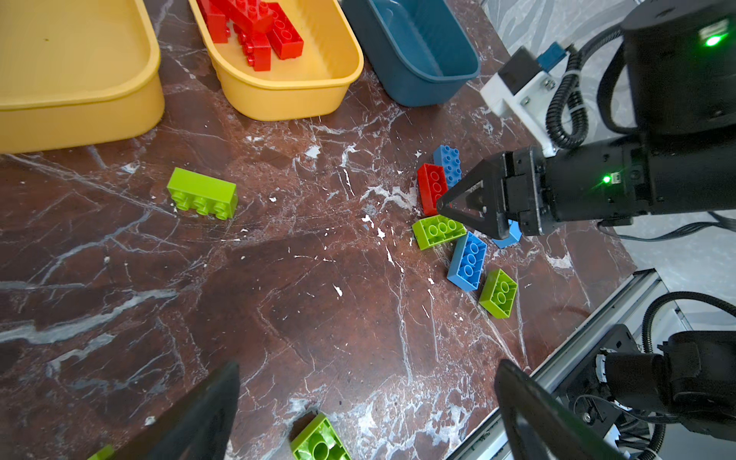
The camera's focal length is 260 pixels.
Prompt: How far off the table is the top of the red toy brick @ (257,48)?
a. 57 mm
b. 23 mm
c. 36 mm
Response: c

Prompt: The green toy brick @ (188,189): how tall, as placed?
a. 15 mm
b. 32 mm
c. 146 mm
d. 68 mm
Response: b

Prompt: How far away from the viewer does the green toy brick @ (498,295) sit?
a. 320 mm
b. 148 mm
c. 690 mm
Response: a

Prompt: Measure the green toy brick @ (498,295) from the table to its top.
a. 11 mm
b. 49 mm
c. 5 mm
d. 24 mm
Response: d

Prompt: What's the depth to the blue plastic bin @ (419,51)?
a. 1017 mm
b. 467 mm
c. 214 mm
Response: b

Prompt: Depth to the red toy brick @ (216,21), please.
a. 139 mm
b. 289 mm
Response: b

